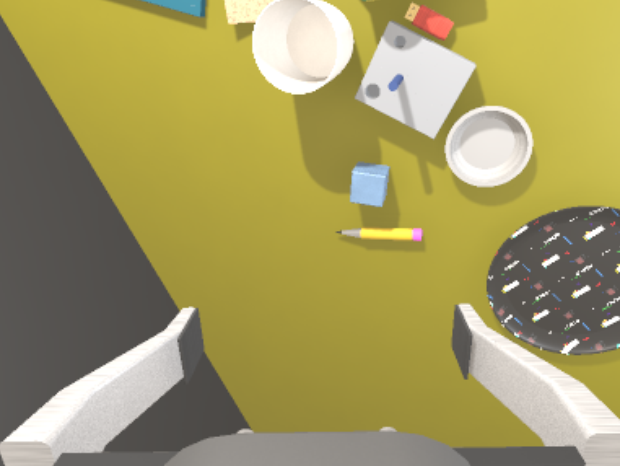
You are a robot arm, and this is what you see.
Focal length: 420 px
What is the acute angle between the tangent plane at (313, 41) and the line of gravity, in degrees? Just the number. 90
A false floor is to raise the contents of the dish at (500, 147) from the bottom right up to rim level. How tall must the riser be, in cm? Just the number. 1.4
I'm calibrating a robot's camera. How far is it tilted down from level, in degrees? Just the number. 57
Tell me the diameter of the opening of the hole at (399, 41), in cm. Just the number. 1.1
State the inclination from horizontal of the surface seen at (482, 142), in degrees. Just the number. 0
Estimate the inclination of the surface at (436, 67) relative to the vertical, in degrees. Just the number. 90
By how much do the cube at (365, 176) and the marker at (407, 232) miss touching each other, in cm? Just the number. 4.0
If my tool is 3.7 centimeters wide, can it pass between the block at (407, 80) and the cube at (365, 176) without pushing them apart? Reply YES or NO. YES
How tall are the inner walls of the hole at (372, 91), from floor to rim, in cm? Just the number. 1.6
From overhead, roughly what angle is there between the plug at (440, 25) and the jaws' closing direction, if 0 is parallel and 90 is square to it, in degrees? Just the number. 26
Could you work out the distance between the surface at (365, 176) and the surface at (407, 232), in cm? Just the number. 9.0
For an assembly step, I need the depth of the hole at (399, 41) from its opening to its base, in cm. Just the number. 1.8
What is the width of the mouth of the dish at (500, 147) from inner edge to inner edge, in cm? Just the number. 7.4
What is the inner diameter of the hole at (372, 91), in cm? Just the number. 1.5
